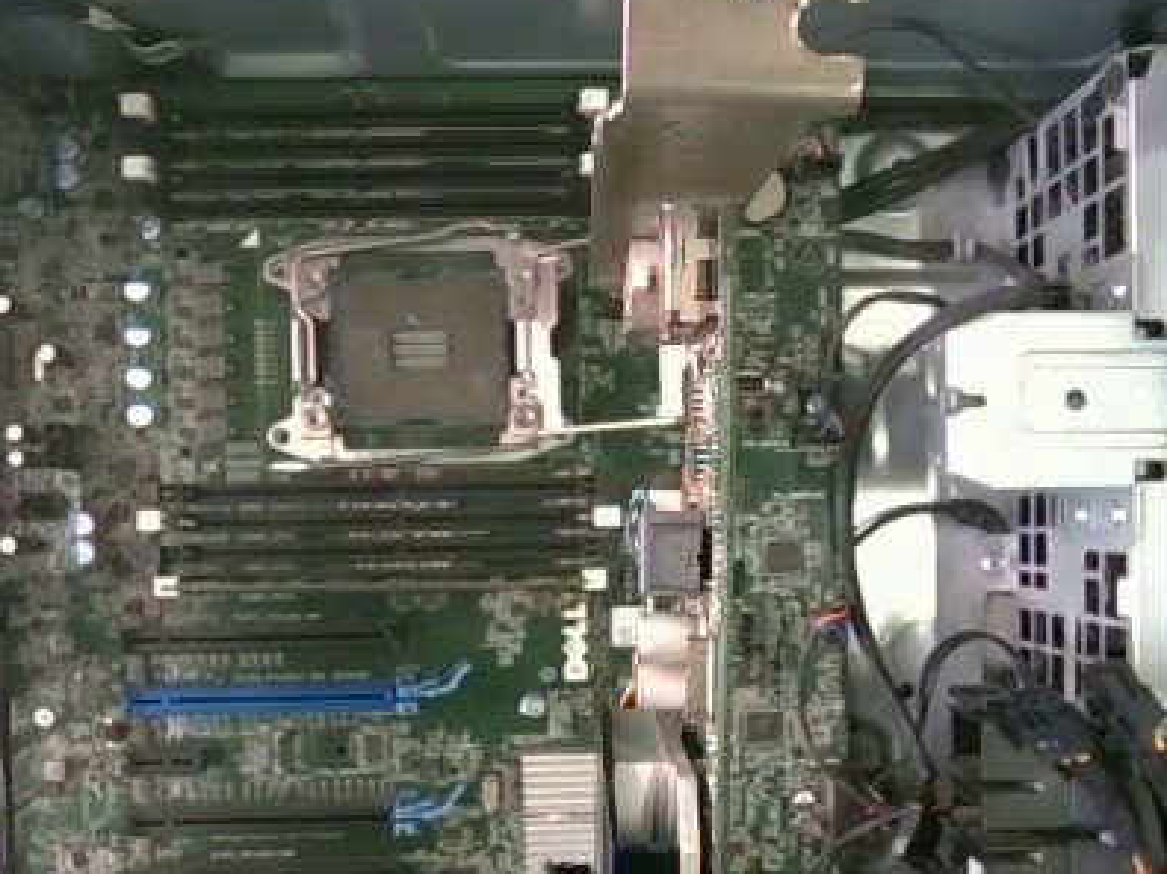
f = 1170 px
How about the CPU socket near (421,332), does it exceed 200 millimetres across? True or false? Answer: False.
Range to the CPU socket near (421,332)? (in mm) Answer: 389
